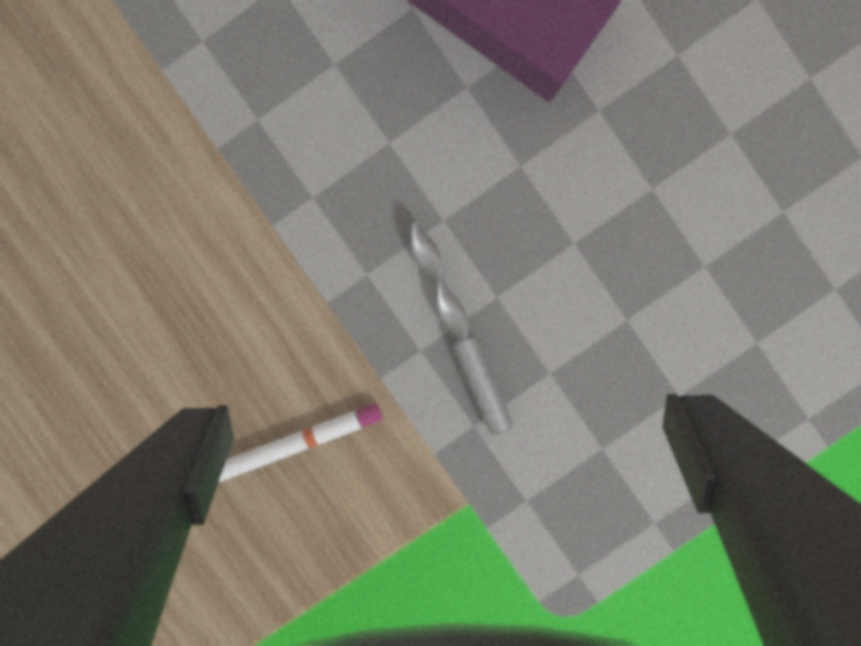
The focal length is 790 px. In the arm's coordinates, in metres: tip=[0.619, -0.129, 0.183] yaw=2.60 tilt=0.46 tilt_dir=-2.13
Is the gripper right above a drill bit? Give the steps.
Drill bit: at (459, 331)
Going straight down, the gripper lands at: (439, 318)
Offset right in the picture ≈ 0.009 m
Offset up in the picture ≈ -0.007 m
Picture right, in the arm's axes = (cos(yaw), sin(yaw)) = (cos(2.60), sin(2.60)) = (-0.857, 0.516)
Picture up, in the arm's axes = (-sin(yaw), cos(yaw)) = (-0.516, -0.857)
Move = offset right * picture right + offset up * picture up = 0.009 * (-0.857, 0.516) + (-0.007) * (-0.516, -0.857) = (-0.004, 0.011) m
Goal = tip + move = (0.619, -0.129) + (-0.004, 0.011) = (0.615, -0.118) m
Length of the move = sqrt((-0.004)^2 + 0.011^2) = 0.012 m
Lined up (within 0.02 m)? 0.012 < 0.02, so yes
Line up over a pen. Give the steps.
Pen: at (302, 440)
Going straight down, the gripper lands at: (439, 318)
Offset right in the picture ≈ -0.070 m
Offset up in the picture ≈ -0.057 m
Picture right, in the arm's axes = (cos(yaw), sin(yaw)) = (cos(2.60), sin(2.60)) = (-0.857, 0.516)
Picture up, in the arm's axes = (-sin(yaw), cos(yaw)) = (-0.516, -0.857)
Move = offset right * picture right + offset up * picture up = -0.070 * (-0.857, 0.516) + (-0.057) * (-0.516, -0.857) = (0.089, 0.013) m
Goal = tip + move = (0.619, -0.129) + (0.089, 0.013) = (0.708, -0.116) m
Length of the move = sqrt(0.089^2 + 0.013^2) = 0.090 m
Lined up already (within 0.02 m)? 0.090 >= 0.02, so no
